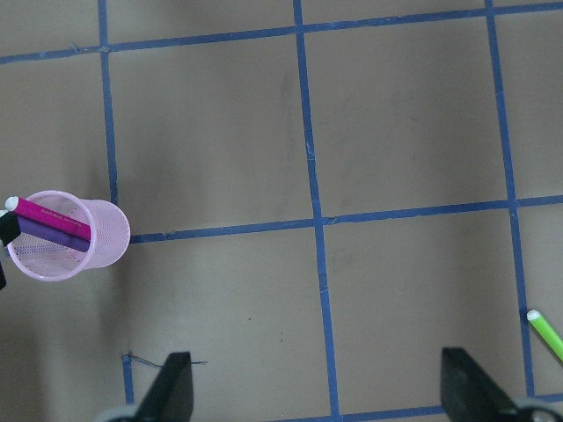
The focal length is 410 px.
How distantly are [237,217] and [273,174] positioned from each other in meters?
0.069

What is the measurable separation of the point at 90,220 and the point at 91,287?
0.442ft

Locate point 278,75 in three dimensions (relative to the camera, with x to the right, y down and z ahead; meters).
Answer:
(-0.006, -0.167, 0.502)

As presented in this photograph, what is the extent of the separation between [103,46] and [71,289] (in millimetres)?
302

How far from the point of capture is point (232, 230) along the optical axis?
498mm

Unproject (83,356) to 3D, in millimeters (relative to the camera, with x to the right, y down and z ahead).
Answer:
(-243, 177, 496)

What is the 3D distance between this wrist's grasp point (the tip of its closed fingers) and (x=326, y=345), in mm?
353

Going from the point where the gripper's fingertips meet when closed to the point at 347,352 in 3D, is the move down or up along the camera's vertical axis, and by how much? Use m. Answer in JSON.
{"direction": "down", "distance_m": 0.113}

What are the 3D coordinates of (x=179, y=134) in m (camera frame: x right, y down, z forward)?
(-0.127, -0.093, 0.501)

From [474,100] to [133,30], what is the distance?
42.9 cm

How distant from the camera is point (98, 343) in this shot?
497 millimetres

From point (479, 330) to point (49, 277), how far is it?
1.581 ft

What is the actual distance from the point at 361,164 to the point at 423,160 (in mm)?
75

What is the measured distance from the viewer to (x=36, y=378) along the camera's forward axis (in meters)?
0.496

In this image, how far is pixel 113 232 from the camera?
1.483ft

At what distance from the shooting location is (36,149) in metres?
0.503

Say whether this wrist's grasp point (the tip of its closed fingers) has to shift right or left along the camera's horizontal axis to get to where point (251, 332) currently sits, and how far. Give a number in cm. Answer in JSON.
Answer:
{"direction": "left", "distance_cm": 5.1}

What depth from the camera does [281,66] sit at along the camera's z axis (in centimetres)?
50.2

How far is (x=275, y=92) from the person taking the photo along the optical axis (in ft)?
1.646

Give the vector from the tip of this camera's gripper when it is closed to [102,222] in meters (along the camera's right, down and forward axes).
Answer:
(-0.199, -0.045, 0.264)

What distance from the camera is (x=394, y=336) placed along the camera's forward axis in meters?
0.495

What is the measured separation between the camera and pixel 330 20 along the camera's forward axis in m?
0.503
